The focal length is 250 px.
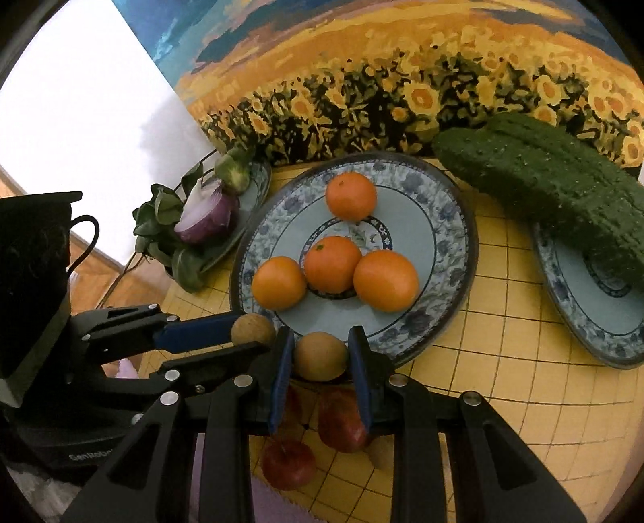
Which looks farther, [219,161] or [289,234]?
[219,161]

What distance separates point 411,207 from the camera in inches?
6.30

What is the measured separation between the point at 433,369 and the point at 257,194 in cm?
23.3

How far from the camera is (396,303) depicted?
11.9cm

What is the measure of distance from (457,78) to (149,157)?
1.460 ft

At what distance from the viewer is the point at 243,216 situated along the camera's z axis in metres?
0.241

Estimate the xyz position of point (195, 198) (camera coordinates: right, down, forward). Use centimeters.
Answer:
(-12.6, -7.0, 21.2)

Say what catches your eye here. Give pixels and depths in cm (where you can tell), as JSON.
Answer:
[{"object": "brown-green round fruit", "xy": [321, 356], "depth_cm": 10.7}, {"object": "small plate", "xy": [604, 310]}]

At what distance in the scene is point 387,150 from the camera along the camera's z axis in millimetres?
203

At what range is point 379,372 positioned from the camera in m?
0.084

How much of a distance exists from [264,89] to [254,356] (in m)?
0.232

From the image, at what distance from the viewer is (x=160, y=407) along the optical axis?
0.187 feet

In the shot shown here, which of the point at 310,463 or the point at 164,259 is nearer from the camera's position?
the point at 310,463

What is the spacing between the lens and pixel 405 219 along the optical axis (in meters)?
0.158

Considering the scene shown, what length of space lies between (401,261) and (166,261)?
229 millimetres

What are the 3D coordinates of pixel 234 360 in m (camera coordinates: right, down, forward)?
(-0.041, 0.042, 0.103)

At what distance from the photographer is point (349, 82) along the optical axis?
15.7 centimetres

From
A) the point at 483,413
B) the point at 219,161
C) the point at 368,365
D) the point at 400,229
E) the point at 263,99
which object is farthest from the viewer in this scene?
the point at 219,161
